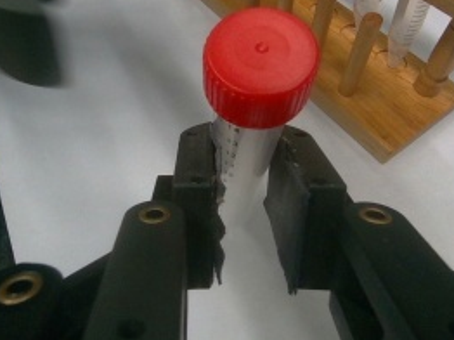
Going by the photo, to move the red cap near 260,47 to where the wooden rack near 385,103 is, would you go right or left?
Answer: right
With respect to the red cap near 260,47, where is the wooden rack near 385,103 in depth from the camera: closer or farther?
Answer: farther
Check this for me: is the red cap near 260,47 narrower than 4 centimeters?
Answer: yes
